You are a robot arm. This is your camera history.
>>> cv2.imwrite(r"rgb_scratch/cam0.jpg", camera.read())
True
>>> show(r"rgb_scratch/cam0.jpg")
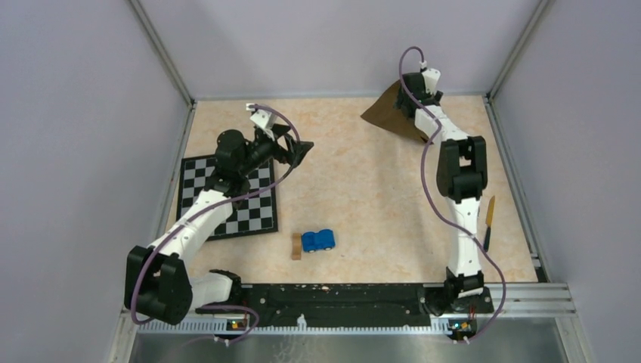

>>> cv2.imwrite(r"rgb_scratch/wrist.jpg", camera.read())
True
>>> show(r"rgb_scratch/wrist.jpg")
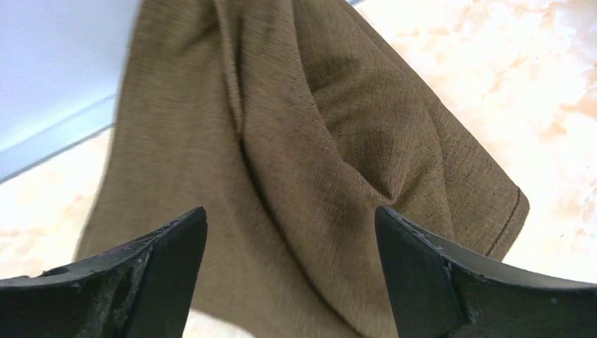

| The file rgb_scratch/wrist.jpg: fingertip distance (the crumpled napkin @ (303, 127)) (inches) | 1.9 |
